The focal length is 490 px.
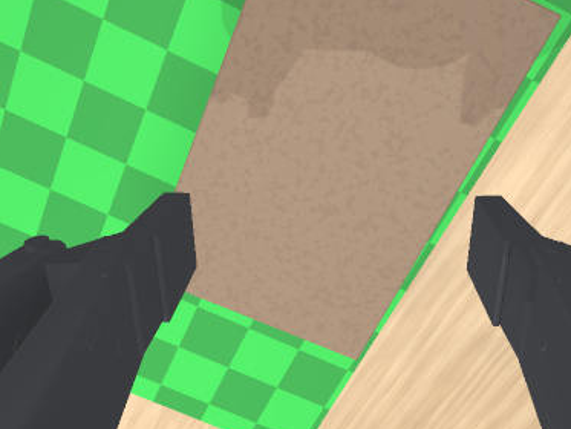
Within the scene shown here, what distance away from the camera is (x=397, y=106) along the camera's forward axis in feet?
0.633

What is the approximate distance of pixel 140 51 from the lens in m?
0.236

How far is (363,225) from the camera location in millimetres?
218

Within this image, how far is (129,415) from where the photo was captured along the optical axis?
34.0 cm

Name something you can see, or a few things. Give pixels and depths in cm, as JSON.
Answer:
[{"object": "box", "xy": [346, 118], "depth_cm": 19.8}]

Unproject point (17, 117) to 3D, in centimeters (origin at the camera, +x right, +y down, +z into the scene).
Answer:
(-13.6, -5.1, 25.9)

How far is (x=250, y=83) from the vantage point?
197mm

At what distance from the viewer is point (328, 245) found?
22.5cm

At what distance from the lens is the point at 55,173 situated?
27.0 centimetres

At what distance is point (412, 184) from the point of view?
0.207 m

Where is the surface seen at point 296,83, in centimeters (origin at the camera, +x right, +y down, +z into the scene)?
(0.5, -5.3, 19.5)
